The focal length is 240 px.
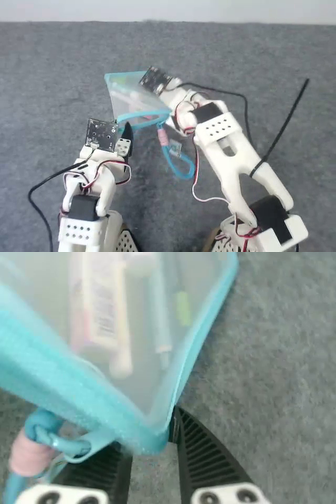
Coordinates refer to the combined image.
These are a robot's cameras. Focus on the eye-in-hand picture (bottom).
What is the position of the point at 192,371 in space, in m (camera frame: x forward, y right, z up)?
(0.215, 0.018, 0.006)

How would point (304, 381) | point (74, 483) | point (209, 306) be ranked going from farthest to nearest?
point (304, 381) → point (209, 306) → point (74, 483)

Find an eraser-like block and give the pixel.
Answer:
(99, 304)

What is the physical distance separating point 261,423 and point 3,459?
221 mm

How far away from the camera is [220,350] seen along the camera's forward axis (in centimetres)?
22.4

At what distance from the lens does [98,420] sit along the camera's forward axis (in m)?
0.090

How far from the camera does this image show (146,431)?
0.106 metres

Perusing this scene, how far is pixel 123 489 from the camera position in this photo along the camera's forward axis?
88mm

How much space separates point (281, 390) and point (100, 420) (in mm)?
207

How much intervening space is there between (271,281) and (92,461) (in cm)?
25.6

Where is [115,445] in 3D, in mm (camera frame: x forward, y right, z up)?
(99, -24, -28)

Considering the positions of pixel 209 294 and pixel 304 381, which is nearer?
pixel 209 294

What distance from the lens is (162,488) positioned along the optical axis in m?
0.205

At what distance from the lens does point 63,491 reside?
0.072m

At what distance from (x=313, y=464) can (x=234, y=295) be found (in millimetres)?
195

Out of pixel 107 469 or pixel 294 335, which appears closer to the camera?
pixel 107 469

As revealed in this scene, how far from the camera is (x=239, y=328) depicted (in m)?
0.235

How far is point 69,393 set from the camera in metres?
0.082
